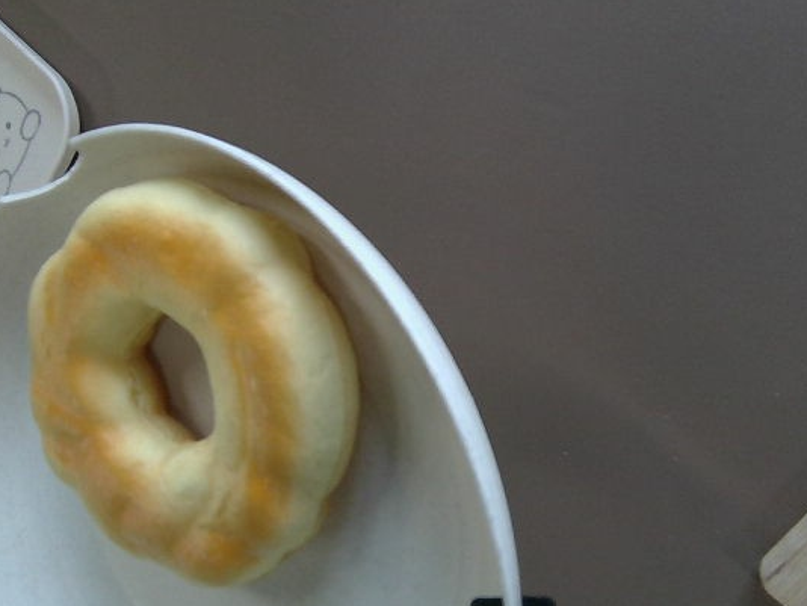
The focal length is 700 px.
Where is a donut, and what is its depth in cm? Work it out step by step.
Location: (216, 505)
Opposite edges: (116, 542), (261, 211)
Apparent size = √((261 - 116)² + (542 - 211)²) = 361 px
Real size ≈ 11.1 cm
Depth = focal length × real size / apparent size = 700 × 11.1 / 361 = 21.5 cm
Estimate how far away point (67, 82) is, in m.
0.373
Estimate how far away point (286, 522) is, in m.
0.194
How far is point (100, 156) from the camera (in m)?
0.210
